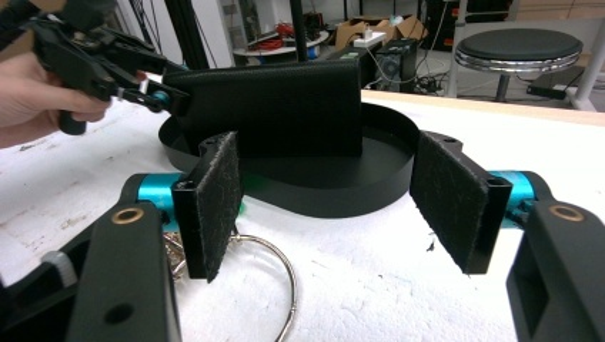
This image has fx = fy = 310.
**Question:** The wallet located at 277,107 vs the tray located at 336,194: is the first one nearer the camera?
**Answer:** no

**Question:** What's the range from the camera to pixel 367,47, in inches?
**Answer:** ~65.2 inches

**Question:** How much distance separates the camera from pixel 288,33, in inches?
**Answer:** ~112.3 inches

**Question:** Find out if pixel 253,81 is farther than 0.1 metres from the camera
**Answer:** yes

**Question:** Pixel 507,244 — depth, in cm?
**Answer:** ~20.3 centimetres

